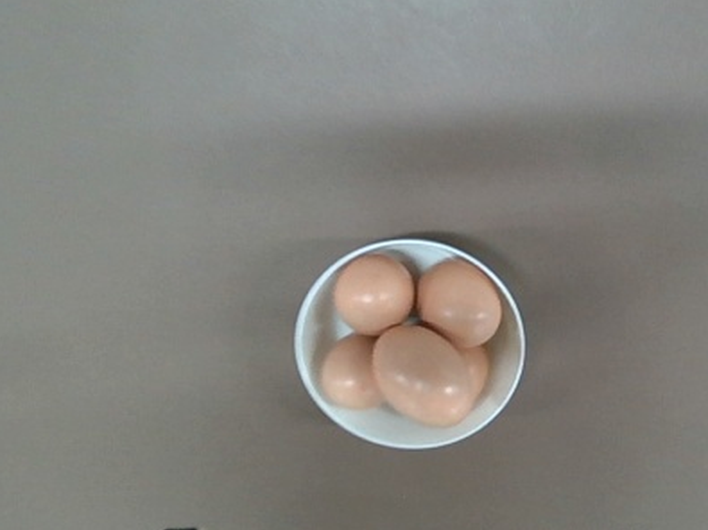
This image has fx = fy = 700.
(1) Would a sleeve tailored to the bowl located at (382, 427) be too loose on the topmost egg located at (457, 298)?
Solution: yes
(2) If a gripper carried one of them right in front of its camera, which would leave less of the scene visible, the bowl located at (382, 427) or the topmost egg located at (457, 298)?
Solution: the bowl
